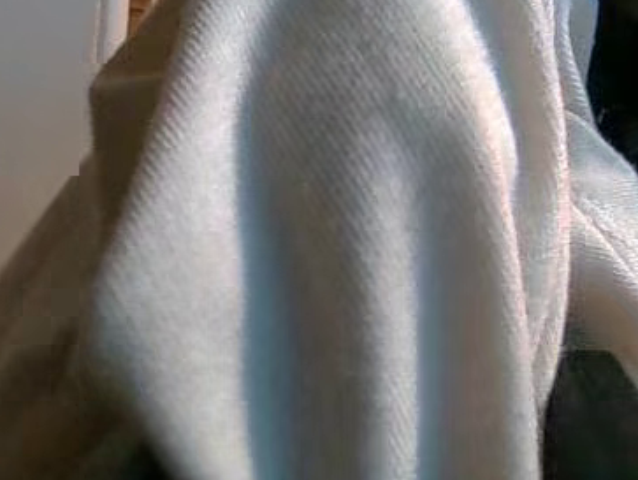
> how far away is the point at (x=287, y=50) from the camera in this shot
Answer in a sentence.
Along the camera's viewing axis, the point at (x=287, y=50) is 6.2 cm out.
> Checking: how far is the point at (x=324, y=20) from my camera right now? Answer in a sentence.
Seen from the camera, the point at (x=324, y=20) lies at a depth of 6.2 cm.
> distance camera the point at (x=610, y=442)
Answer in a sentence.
The camera's distance to the point at (x=610, y=442) comes out to 6.1 cm.
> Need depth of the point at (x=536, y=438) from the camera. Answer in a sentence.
The point at (x=536, y=438) is at a depth of 6.0 cm.
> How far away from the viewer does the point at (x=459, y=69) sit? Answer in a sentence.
The image puts the point at (x=459, y=69) at a depth of 6.2 cm.
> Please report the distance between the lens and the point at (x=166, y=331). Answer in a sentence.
The camera sees the point at (x=166, y=331) at a depth of 5.5 cm.
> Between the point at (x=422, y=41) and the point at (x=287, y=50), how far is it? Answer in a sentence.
Measured point to point, the point at (x=287, y=50) and the point at (x=422, y=41) are 1.2 cm apart.
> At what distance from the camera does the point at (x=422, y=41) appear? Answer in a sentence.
The image puts the point at (x=422, y=41) at a depth of 6.2 cm.
